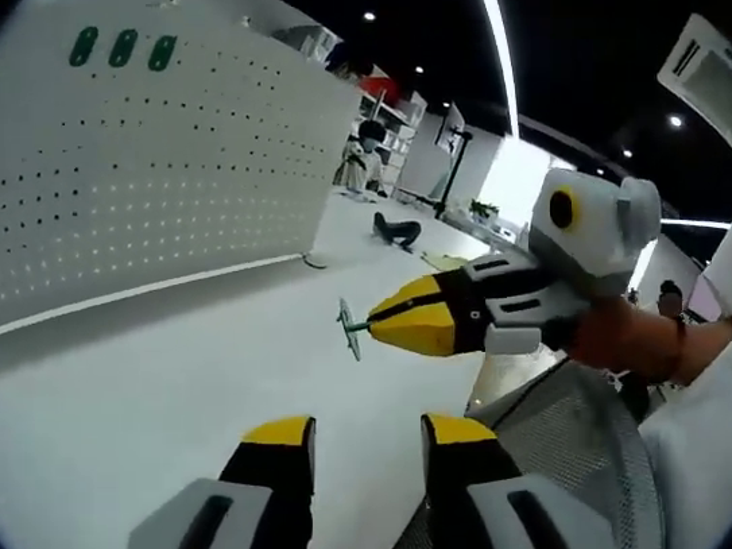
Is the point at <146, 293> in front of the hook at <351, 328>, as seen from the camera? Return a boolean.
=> False
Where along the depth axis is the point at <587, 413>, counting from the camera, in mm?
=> 188 millimetres, roughly.
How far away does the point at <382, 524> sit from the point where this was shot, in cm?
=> The camera is 17.2 centimetres from the point at <382, 524>.
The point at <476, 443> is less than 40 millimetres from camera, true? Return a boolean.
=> False
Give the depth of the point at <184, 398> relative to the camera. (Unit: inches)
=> 8.5 inches.
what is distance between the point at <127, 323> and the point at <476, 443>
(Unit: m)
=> Around 0.376 metres.
